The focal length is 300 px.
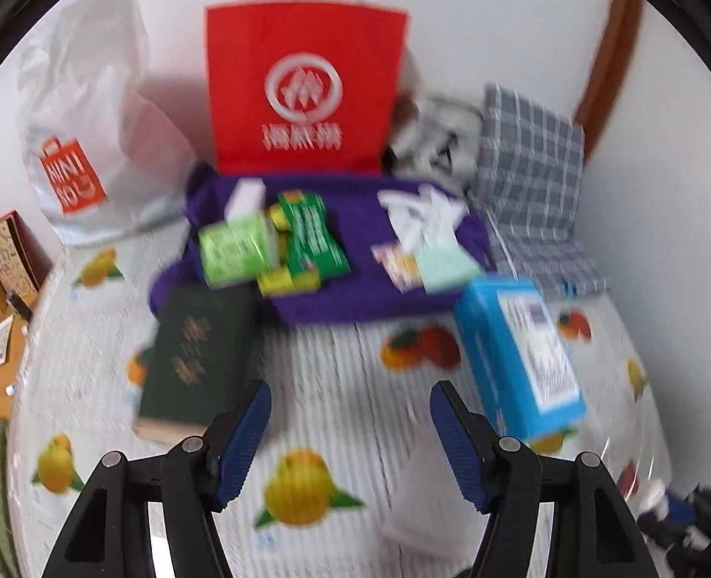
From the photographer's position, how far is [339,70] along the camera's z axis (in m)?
0.276

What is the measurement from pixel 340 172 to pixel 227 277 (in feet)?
0.724

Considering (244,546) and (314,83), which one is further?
(314,83)

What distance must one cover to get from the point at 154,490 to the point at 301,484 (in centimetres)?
16.6

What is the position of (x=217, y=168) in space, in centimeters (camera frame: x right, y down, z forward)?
(-18.7, -16.8, 35.5)

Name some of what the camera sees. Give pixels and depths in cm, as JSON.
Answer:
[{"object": "green packets", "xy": [310, 234], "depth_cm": 30.1}, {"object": "red paper bag", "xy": [303, 88], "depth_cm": 28.7}, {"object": "gray pouch", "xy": [434, 137], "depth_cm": 38.5}]

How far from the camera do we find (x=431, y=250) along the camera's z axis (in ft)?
1.122

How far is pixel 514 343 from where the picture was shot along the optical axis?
0.757 feet

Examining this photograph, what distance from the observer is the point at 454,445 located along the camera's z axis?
0.276 feet

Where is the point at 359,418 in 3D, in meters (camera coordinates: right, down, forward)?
(0.004, 0.107, 0.232)

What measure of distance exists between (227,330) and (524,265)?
35.9 centimetres

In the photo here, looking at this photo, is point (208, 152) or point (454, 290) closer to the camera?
point (454, 290)

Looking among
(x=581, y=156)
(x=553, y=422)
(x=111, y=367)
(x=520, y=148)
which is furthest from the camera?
(x=581, y=156)

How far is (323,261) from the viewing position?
11.20 inches

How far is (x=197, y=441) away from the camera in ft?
0.225

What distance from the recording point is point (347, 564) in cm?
15.2

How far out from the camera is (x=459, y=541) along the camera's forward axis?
0.168 m

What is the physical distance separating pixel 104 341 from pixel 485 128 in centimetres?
51.6
